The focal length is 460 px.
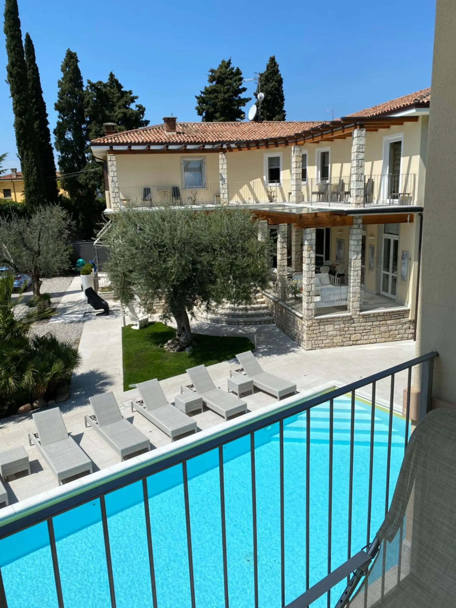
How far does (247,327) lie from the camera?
65.6 ft

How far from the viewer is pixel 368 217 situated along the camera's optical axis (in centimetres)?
1683

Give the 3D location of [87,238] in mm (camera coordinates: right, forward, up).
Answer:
(-12324, 39969, 5758)

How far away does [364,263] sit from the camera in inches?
848

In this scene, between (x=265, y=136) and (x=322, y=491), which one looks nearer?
(x=322, y=491)

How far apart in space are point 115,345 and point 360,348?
944 centimetres

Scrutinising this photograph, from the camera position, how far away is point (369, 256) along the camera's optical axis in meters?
21.0

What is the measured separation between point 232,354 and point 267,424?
1403 cm

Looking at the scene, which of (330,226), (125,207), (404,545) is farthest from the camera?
(125,207)

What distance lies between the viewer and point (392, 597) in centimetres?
312

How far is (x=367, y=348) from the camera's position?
55.6ft

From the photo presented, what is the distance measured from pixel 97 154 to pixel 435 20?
2394 cm

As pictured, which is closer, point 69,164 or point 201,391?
point 201,391

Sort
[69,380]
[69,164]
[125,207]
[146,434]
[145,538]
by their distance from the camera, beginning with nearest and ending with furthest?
1. [145,538]
2. [146,434]
3. [69,380]
4. [125,207]
5. [69,164]

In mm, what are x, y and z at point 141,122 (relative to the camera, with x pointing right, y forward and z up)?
(-8243, 43531, 17306)

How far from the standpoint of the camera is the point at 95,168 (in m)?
39.5

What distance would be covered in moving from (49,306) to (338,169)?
1669 cm

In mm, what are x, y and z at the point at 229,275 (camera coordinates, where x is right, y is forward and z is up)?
(45, 15445, 950)

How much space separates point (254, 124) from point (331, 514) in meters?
28.2

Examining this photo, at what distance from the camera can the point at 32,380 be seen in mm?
12195

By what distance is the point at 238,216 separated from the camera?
16.4 metres

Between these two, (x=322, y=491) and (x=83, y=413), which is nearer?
(x=322, y=491)

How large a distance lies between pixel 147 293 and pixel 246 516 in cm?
822
